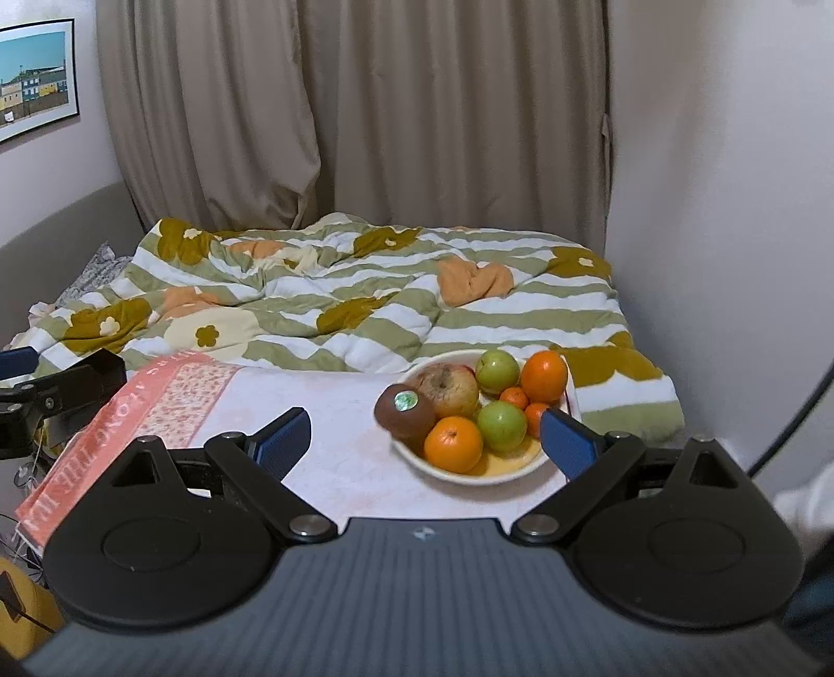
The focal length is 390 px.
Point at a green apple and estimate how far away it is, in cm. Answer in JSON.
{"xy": [502, 424], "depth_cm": 38.1}
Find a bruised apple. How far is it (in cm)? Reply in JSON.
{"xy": [450, 386], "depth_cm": 41.2}
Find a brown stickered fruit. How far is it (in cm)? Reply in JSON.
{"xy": [404, 410], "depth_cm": 37.2}
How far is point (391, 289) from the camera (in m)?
1.061
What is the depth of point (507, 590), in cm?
4.2
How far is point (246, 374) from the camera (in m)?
0.534
